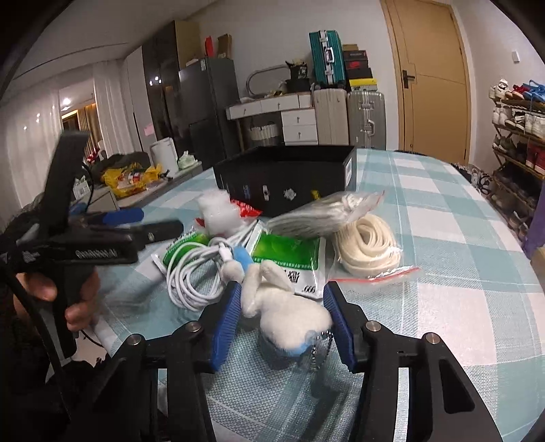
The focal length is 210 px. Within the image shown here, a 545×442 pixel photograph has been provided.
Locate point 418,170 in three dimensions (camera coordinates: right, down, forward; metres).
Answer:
(0.308, -0.148, 0.385)

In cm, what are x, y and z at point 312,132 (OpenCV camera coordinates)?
(27.9, -98.8, 181.0)

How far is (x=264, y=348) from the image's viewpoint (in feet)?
0.41

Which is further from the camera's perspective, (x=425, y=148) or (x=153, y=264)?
(x=425, y=148)

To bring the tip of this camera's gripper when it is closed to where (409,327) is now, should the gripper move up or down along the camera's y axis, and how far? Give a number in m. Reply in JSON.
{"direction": "down", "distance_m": 0.028}

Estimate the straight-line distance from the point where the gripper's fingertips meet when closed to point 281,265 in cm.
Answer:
4.6

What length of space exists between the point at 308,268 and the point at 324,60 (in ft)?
6.65

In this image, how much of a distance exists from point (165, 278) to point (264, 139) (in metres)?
2.09

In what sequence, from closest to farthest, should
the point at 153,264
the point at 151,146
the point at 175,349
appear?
the point at 175,349
the point at 153,264
the point at 151,146

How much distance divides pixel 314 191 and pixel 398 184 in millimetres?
204

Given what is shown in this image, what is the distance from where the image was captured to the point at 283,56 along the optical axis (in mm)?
1710

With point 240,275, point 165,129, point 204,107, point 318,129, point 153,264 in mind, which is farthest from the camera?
point 165,129

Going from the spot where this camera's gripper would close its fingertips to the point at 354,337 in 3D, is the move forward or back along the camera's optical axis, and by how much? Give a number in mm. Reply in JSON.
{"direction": "back", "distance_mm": 59}

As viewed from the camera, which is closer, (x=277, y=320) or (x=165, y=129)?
(x=277, y=320)

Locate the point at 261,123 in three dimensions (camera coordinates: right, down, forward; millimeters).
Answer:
(-250, -1330, 2213)

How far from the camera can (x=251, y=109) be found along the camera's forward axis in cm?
186.4

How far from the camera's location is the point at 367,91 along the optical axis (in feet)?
4.61

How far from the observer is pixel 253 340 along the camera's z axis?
13.0 cm

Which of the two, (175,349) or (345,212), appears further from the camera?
(345,212)

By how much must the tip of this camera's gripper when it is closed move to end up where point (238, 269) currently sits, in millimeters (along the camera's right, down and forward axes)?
(-30, -14, 6)

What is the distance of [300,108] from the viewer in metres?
1.72

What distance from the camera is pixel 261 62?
182.4 cm

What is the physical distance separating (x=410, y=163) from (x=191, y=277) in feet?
1.73

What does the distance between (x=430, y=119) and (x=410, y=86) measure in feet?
1.38

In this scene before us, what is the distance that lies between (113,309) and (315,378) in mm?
204

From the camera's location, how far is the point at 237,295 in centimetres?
10.7

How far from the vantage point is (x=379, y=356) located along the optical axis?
0.06 meters
